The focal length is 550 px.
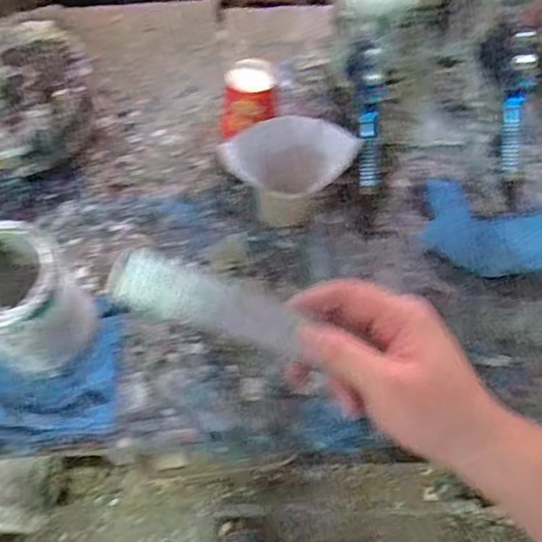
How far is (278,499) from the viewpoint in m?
1.39

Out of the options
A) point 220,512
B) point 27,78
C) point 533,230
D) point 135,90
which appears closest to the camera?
point 533,230

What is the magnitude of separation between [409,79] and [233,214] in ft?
1.03

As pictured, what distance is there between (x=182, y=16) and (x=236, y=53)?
11.0cm

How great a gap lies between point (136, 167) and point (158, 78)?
0.16 m

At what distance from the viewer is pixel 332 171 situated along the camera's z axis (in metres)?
0.59

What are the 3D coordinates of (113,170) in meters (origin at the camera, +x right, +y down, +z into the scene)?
(-0.202, -0.130, 0.708)

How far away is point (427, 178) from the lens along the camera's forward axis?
2.230 ft

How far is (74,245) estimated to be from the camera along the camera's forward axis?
65.4 centimetres

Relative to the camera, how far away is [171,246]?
0.65 metres

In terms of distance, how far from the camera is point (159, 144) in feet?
2.38

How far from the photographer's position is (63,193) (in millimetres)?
690

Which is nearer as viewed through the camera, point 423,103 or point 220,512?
point 423,103

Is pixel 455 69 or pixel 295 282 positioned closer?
pixel 295 282

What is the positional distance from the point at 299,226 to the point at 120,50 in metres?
0.40

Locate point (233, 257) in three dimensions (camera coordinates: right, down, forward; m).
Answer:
(-0.044, -0.016, 0.646)

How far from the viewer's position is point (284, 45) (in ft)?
2.59

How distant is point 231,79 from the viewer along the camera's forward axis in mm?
604

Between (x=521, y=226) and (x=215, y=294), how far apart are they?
0.41 metres

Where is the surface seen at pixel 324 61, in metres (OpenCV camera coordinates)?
(0.074, -0.286, 0.752)

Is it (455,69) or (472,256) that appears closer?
(472,256)

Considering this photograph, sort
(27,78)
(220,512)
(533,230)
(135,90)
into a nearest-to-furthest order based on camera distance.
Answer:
(533,230) → (27,78) → (135,90) → (220,512)

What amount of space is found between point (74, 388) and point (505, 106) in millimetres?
565
